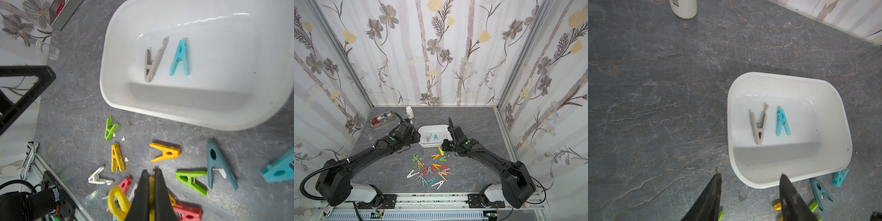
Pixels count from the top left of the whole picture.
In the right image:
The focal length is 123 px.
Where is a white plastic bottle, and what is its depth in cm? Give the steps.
Location: (686, 8)
Edge pixels: (672, 9), (697, 9)
Size in the image = 697 - 672 = 25 px
Actual size ≈ 4.7 cm
Depth = focal length · actual size / size in the image = 123 · 4.7 / 25 = 23.1 cm
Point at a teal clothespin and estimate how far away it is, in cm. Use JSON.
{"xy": [782, 122], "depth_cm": 26.6}
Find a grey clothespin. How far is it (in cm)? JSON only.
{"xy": [758, 126], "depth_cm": 24.4}
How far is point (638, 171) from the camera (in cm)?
17.8
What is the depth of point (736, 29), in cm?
29.2
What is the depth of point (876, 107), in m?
0.41
